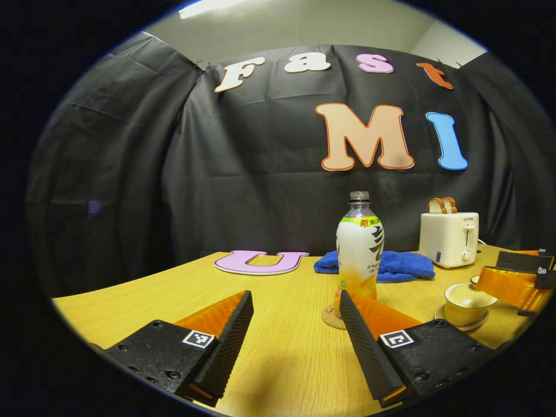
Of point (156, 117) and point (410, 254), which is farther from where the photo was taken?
point (156, 117)

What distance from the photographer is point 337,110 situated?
2.178 ft

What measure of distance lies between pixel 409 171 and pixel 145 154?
42.91 inches

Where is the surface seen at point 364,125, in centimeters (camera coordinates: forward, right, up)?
(63.8, 34.5, 39.8)

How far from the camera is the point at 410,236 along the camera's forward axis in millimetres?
608

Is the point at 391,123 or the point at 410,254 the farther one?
the point at 391,123

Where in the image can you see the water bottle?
[359, 249]

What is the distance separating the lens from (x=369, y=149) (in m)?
0.640

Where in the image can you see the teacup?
(465, 302)

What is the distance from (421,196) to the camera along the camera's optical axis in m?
0.581

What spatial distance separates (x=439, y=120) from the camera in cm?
49.9

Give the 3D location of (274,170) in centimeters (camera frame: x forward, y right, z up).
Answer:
(73.1, -1.7, 17.3)

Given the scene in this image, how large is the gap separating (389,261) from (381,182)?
1.210 feet

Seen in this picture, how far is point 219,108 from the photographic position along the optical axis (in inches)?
29.65

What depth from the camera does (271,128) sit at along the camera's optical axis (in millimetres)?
734

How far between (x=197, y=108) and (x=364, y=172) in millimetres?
856

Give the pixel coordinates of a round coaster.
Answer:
(330, 318)

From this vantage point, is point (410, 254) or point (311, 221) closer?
point (410, 254)

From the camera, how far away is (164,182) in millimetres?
696

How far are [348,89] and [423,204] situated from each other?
0.677 meters
